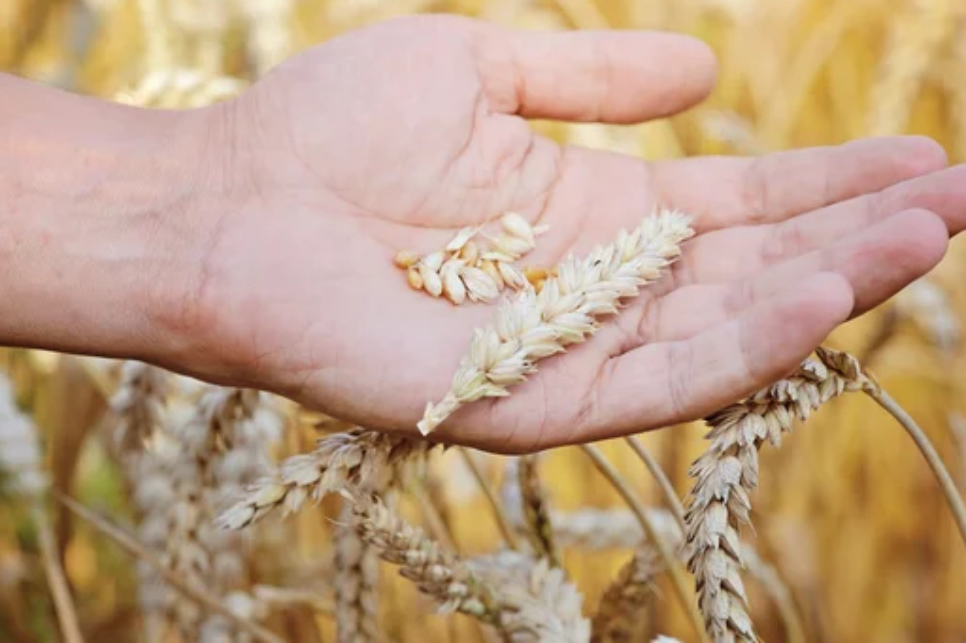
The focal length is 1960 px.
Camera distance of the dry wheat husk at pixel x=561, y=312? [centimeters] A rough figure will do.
~44cm.
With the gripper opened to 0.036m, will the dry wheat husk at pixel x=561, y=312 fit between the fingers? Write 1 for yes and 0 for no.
1
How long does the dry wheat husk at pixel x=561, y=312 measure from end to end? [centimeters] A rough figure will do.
~8cm.
